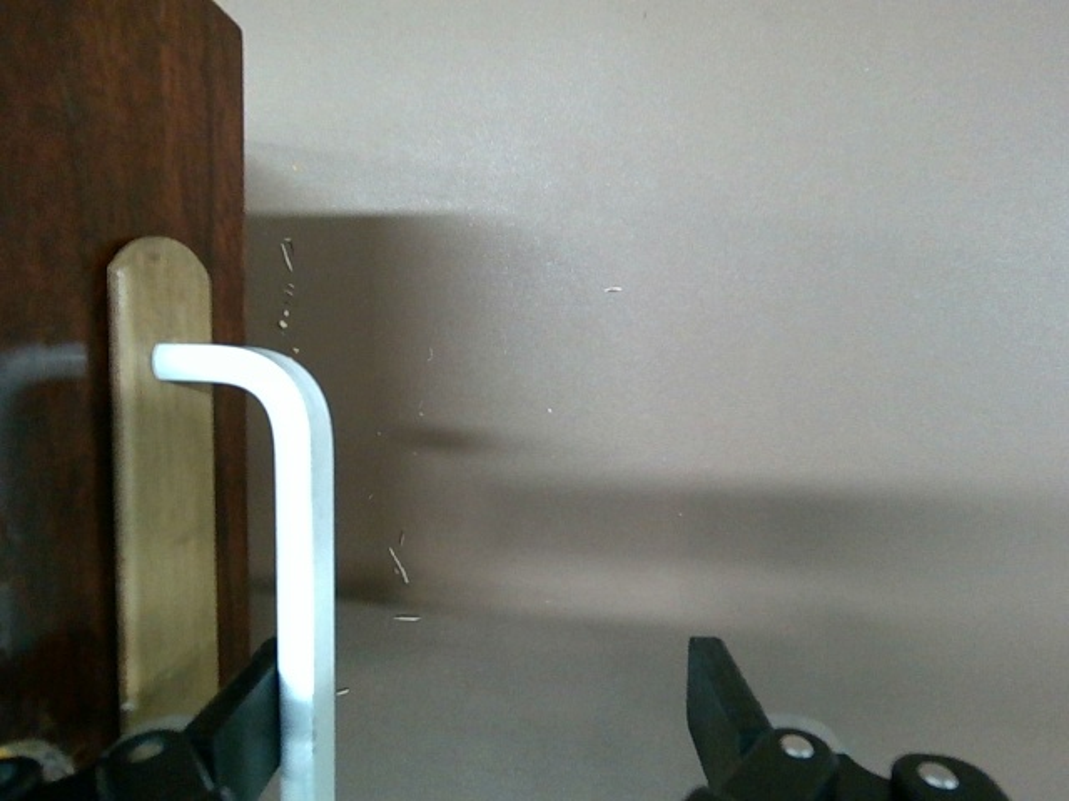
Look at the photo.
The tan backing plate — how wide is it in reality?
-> 0.022 m
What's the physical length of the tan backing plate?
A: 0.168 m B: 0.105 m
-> B
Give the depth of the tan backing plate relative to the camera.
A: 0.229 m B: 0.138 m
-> B
